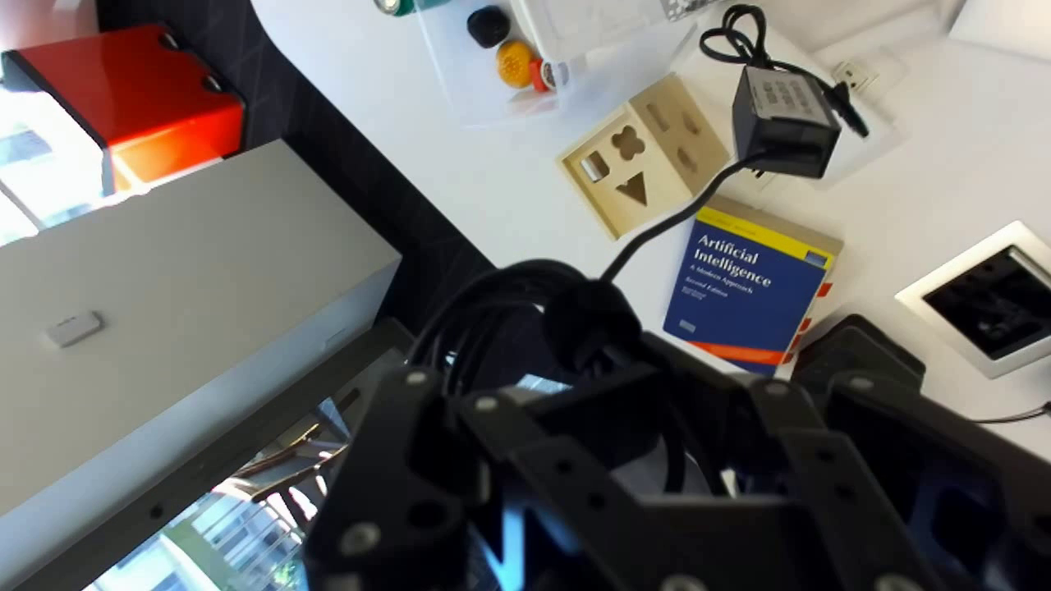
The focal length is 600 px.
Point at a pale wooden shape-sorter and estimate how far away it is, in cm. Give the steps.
Pixel: (680, 158)
Opposite edges: (587, 200), (705, 118)
Span in the image = sqrt((705 - 587)**2 + (200 - 118)**2) = 144 px
Real span ~ 18.3 cm
Depth = focal length * real span / span in the image = 600 * 18.3 / 144 = 76.2 cm
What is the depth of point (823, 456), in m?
0.10
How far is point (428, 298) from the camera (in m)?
2.60
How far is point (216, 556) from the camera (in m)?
3.25
